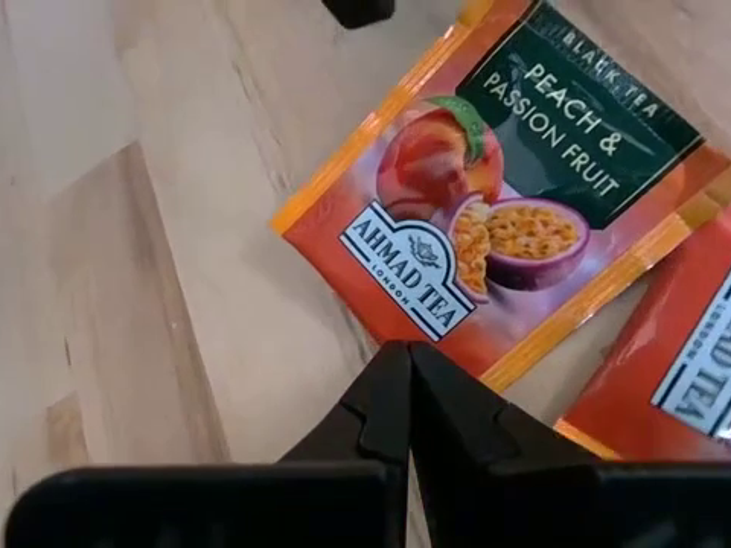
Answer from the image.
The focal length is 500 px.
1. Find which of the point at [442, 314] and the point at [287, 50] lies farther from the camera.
The point at [287, 50] is deeper.
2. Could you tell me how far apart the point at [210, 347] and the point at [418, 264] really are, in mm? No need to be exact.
That's roughly 62 mm.
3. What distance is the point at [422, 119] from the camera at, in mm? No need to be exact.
About 108 mm.
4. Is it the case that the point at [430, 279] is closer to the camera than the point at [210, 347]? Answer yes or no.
yes
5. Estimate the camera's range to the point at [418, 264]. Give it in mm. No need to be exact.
Estimated at 108 mm.
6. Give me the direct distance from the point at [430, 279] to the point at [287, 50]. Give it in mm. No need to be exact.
~87 mm
